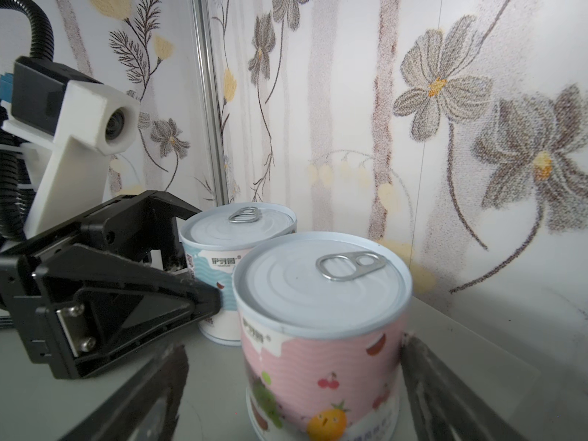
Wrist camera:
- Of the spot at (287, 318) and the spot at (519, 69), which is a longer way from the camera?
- The spot at (519, 69).
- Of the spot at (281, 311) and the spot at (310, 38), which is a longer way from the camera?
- The spot at (310, 38).
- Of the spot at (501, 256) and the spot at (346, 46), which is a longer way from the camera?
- The spot at (346, 46).
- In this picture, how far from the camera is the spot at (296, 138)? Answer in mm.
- 446 millimeters.
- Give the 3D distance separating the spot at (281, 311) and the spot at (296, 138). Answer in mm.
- 396 millimeters.
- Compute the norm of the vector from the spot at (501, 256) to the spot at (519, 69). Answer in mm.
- 149 millimeters.
